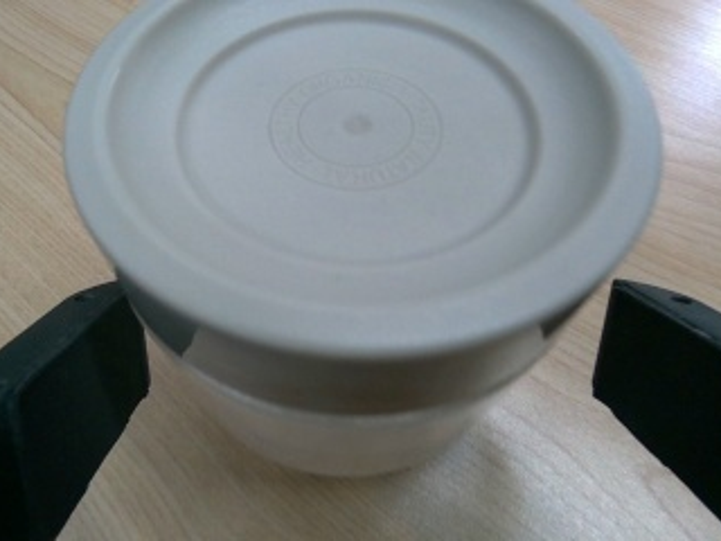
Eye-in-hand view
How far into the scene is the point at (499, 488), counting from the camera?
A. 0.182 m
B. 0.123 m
B
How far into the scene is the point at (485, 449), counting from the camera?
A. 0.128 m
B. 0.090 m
A
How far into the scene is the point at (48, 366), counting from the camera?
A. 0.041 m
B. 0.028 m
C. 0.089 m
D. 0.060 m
D
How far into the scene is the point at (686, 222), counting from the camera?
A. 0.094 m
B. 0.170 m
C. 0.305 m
B
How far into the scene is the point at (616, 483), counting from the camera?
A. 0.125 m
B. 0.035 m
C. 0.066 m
A
